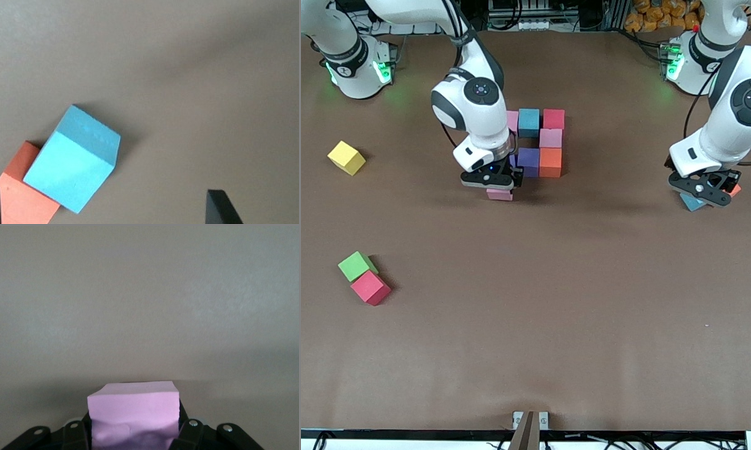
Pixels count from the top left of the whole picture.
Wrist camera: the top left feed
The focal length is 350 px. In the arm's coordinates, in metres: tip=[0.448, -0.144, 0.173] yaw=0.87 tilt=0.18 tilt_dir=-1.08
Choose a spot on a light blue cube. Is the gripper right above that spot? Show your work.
Light blue cube: pixel (73, 158)
Going straight down, the gripper lands at: (127, 91)
Offset right in the image ≈ -0.043 m
Offset up in the image ≈ -0.042 m
Image right, in the arm's axes = (cos(yaw), sin(yaw)) = (cos(0.87), sin(0.87)) = (0.645, 0.764)
Image up, in the arm's axes = (-sin(yaw), cos(yaw)) = (-0.764, 0.645)
Move = offset right * image right + offset up * image up = -0.043 * (0.645, 0.764) + (-0.042) * (-0.764, 0.645) = (0.004, -0.060) m
New position = tip + move = (0.448, -0.144) + (0.004, -0.060) = (0.452, -0.204) m
Length of the move = sqrt(0.004^2 + (-0.060)^2) = 0.060 m
Lined up (within 0.02 m)? 0.060 >= 0.02, so no
